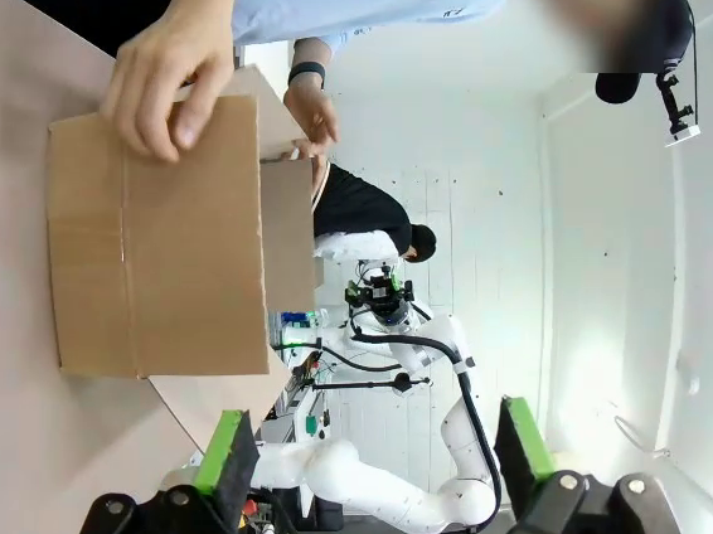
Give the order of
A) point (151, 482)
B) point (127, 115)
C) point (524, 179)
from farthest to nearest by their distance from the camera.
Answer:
point (524, 179) > point (151, 482) > point (127, 115)

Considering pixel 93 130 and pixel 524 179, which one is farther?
pixel 524 179

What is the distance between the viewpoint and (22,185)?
13.37 inches

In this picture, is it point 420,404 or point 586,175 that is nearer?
point 586,175

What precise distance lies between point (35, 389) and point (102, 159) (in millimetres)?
227

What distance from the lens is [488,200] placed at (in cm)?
298.9

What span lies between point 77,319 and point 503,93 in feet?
9.838

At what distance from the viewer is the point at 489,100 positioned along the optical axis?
115.16 inches

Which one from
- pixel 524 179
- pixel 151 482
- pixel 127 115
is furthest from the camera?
pixel 524 179

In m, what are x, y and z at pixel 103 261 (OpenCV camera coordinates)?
(-0.234, -0.008, 0.378)

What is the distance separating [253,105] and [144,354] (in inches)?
9.66

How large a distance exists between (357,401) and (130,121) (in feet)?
10.109

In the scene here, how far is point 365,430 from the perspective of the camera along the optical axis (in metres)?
3.208

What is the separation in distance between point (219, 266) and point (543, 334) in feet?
9.874

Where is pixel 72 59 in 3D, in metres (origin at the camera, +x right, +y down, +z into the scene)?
(-0.313, -0.235, 0.401)

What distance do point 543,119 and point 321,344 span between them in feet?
7.155

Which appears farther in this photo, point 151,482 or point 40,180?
point 151,482

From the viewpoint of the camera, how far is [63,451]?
36.9 cm

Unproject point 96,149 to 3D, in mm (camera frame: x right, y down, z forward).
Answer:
(-243, -113, 370)

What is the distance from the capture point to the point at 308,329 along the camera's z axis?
200.3 cm

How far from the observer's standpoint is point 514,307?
302.1cm

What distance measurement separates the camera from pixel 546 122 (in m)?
2.868

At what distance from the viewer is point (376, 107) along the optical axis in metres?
3.039
